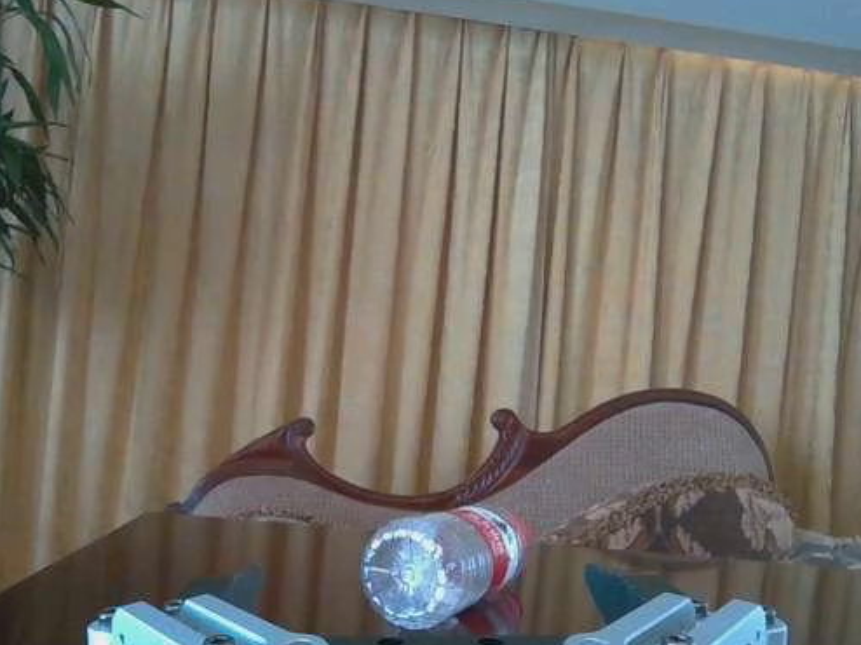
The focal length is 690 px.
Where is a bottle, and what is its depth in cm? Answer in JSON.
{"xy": [431, 565], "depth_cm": 38.1}
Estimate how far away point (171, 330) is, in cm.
234.5
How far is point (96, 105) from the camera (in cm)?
230.0
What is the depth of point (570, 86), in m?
2.479
